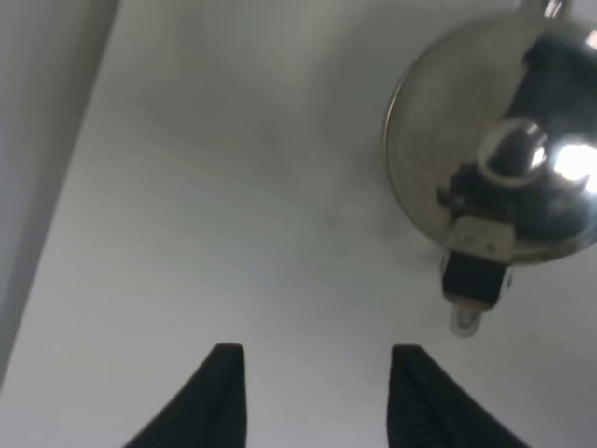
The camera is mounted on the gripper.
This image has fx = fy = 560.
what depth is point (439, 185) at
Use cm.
Close to 16.7 centimeters.
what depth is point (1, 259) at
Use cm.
Close to 36.5 centimeters.
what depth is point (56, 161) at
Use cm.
Close to 36.7 centimeters.
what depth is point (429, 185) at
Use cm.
Close to 16.9 centimeters.
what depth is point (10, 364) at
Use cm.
Close to 36.8 centimeters.
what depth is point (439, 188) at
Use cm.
Close to 16.8 centimeters.
